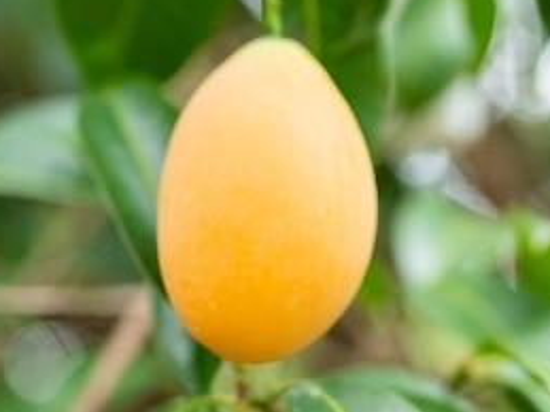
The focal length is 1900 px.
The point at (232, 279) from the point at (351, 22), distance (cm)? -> 10.3 cm
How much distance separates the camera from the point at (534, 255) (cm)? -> 46.5 cm
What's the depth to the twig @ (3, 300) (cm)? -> 52.4 cm
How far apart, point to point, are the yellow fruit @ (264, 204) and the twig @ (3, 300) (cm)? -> 20.0 cm
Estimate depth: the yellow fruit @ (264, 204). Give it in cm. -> 34.9 cm
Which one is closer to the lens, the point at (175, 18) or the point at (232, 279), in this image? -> The point at (232, 279)
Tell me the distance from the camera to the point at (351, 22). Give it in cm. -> 43.3 cm
